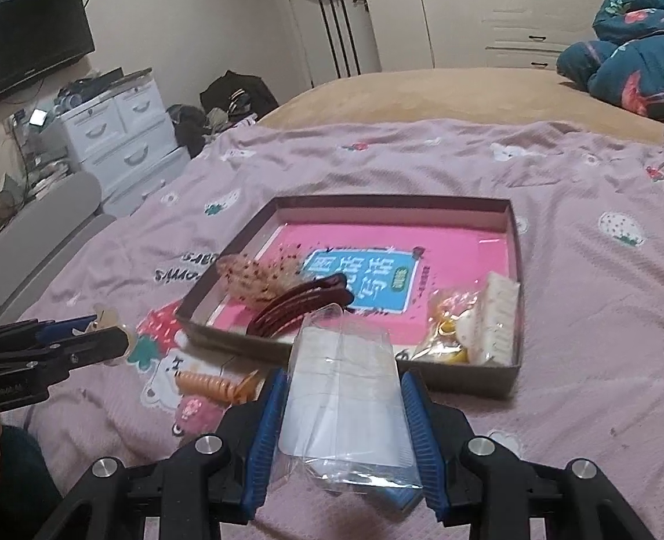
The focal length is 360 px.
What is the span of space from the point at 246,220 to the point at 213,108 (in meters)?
1.968

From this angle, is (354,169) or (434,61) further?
(434,61)

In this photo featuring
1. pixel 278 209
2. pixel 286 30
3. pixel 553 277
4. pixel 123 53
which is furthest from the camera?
pixel 286 30

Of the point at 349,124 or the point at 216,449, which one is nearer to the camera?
the point at 216,449

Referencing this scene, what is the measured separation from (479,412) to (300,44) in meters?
3.592

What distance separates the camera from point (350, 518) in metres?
0.179

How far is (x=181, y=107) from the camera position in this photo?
1667mm

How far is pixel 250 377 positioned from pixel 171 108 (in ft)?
6.135

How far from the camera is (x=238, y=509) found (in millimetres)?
59

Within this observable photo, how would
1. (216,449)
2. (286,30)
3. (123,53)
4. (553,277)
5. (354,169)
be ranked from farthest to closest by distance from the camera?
(286,30), (123,53), (354,169), (553,277), (216,449)

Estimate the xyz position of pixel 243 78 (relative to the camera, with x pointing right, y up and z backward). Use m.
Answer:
(-0.622, 1.340, -2.169)

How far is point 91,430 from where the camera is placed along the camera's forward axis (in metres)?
0.264

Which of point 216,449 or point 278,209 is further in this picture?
point 278,209

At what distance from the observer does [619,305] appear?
24.1cm

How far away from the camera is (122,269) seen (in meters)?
0.489

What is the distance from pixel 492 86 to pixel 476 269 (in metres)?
1.034

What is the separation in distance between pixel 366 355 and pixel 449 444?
2.38 inches

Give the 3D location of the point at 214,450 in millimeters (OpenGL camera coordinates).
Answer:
(-27, -41, -70)

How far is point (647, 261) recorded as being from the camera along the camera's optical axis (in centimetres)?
26.0

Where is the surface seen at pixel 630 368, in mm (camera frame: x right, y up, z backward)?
(233, -73, -197)

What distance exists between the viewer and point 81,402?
29.5 cm

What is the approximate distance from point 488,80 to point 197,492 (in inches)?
56.66

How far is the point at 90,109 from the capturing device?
1.103m
